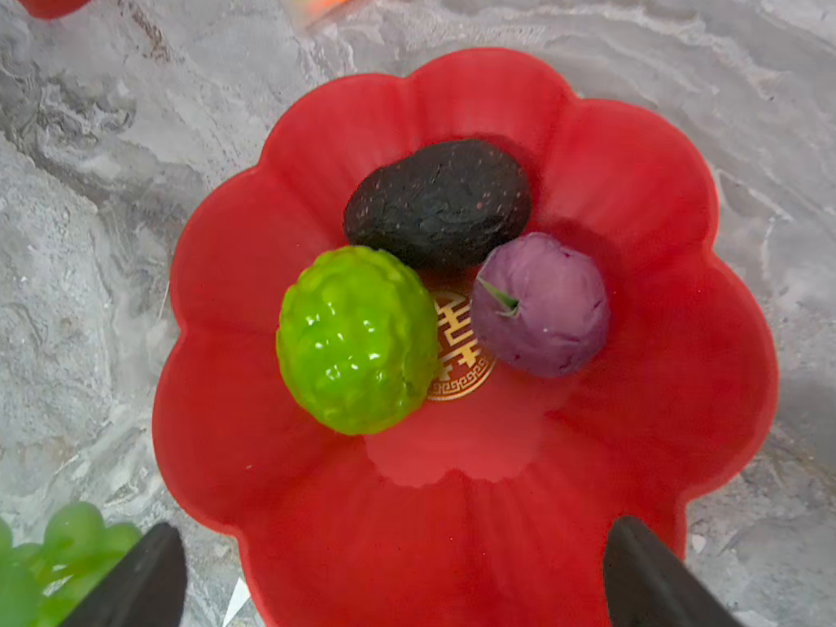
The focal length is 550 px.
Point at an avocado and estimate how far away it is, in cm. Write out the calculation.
Position in the image: (439, 203)
Opposite edges: (412, 154), (467, 270)
Size in the image = sqrt((467 - 412)**2 + (270 - 154)**2) = 128 px
True size ~ 5.9 cm
Distance = focal length * true size / size in the image = 550 * 5.9 / 128 = 25.4 cm
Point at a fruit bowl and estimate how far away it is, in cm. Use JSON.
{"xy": [405, 623], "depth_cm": 19.4}
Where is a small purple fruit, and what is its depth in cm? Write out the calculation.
Position in the image: (541, 305)
Opposite edges: (478, 272), (606, 342)
Size in the image = sqrt((606 - 478)**2 + (342 - 272)**2) = 146 px
True size ~ 5.9 cm
Distance = focal length * true size / size in the image = 550 * 5.9 / 146 = 22.2 cm
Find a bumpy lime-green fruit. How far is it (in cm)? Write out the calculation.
Position in the image: (354, 339)
Opposite edges: (294, 284), (427, 398)
Size in the image = sqrt((427 - 294)**2 + (398 - 284)**2) = 175 px
True size ~ 7.4 cm
Distance = focal length * true size / size in the image = 550 * 7.4 / 175 = 23.3 cm
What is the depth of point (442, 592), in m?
0.20
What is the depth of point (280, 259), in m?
0.29
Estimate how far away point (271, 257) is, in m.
0.29
